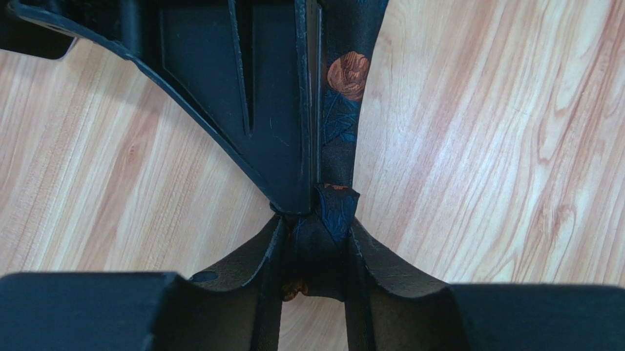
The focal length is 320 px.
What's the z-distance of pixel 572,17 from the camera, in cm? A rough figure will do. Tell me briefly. The camera is separated from pixel 572,17 by 15 cm.
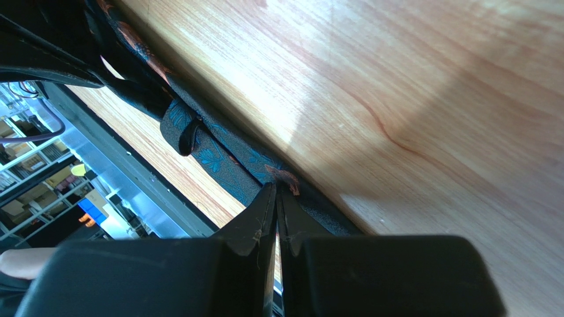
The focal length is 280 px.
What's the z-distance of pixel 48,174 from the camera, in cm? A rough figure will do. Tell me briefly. The camera is separated from pixel 48,174 by 385 cm.
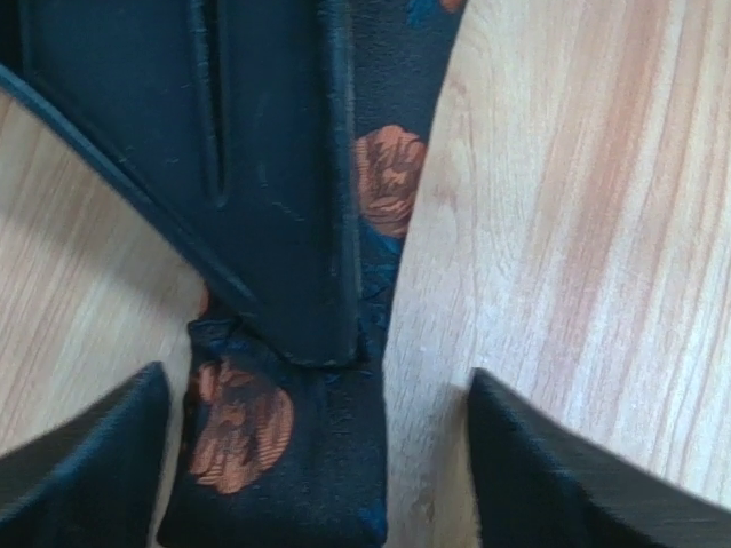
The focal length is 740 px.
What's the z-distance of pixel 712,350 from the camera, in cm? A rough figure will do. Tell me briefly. The camera is separated from pixel 712,350 by 16 cm.
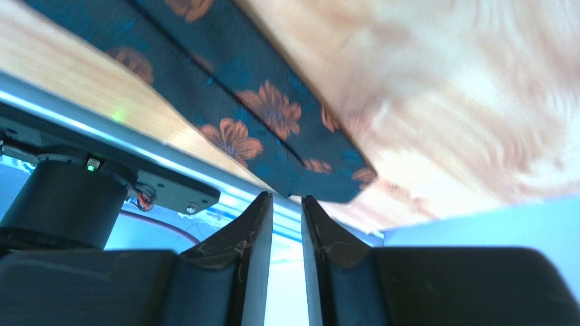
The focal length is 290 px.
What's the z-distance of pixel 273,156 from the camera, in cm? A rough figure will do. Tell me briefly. The camera is separated from pixel 273,156 by 20 cm.
